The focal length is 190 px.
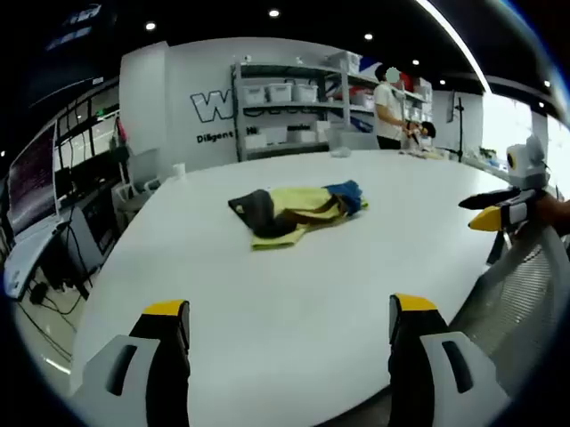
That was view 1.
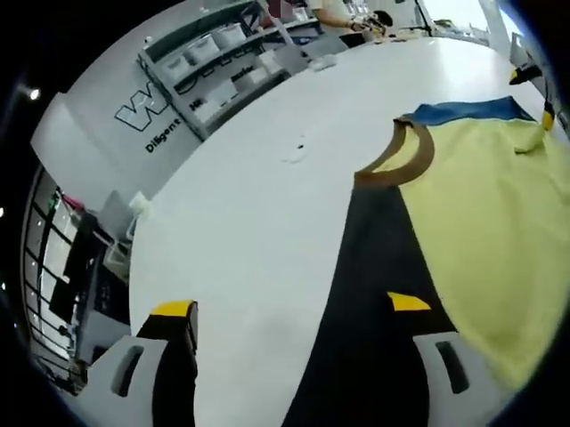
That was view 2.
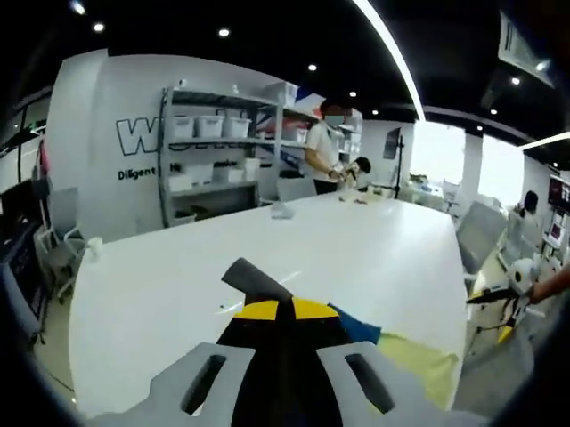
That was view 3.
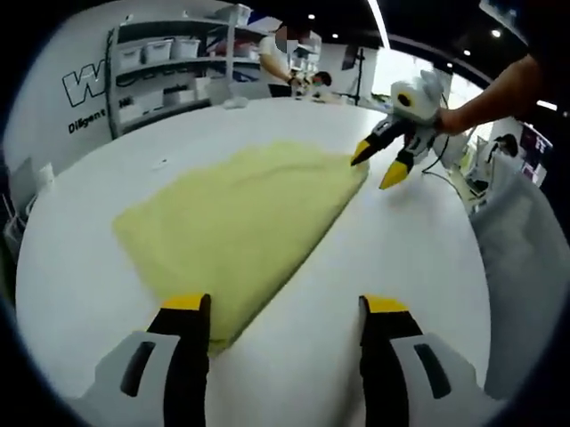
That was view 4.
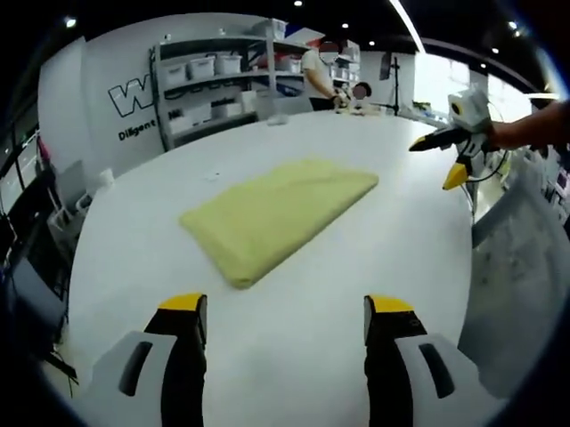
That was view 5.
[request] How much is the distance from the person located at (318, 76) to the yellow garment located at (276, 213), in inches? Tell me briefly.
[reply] ~65.2 inches
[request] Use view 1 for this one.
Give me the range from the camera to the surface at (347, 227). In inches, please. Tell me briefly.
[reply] Maybe 14.9 inches.
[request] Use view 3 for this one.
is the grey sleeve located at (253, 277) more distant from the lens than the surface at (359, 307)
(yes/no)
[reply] No.
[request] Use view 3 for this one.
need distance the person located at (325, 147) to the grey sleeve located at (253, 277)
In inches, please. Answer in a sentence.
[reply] I get 68.8 inches.
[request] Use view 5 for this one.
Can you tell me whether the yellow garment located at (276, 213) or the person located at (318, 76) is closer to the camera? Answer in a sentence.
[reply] The yellow garment is closest.
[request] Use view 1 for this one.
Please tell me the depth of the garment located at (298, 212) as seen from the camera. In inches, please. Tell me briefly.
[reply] About 14.7 inches from the camera.
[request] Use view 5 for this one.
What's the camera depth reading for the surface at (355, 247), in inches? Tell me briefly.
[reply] Roughly 9.7 inches from the viewpoint.
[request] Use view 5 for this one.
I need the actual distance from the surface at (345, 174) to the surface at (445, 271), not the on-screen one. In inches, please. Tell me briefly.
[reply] Around 11.6 inches, point to point.
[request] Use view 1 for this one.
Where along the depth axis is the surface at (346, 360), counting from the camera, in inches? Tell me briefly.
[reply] About 5.6 inches.
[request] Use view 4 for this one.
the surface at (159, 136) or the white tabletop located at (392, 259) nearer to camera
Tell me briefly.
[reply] The white tabletop located at (392, 259).
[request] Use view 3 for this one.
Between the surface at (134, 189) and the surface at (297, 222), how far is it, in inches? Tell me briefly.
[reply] Best guess: 83.9 inches.
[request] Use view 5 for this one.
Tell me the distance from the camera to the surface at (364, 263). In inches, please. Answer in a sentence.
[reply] It's about 8.8 inches away.
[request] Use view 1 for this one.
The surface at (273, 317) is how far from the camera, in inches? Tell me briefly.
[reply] Maybe 7.9 inches.
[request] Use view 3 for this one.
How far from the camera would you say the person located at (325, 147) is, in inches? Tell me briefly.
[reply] Estimated at 67.0 inches.
